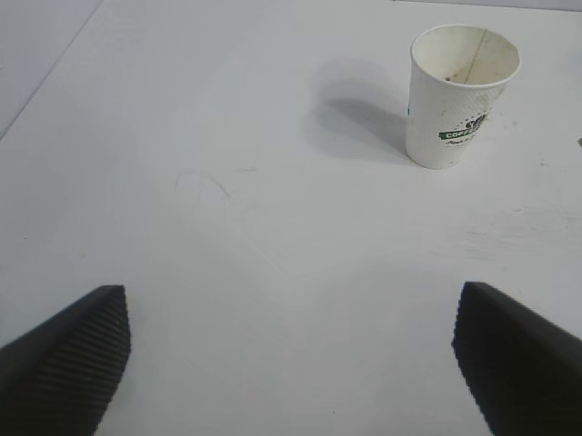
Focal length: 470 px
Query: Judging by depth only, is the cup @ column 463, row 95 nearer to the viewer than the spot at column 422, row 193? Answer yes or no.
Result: Yes.
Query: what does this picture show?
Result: A white paper cup with a dark green coffee logo stands on a pale, scuffed surface, with two dark gripper fingers at the lower corners.
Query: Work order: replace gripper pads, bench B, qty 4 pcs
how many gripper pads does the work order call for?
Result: 4 pcs
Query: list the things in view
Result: paper cup, pale tabletop, two gripper fingers
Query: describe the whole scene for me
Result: The camera looks down at a mostly bare, light-coloured surface with some scuff marks. A white paper cup with a green printed logo stands upright near the top right, casting a soft shadow to its left. Two dark, blurry gripper fingers come in from the bottom corners.
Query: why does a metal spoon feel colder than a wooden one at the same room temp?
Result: Metal conducts heat away from your hand faster than wood does.
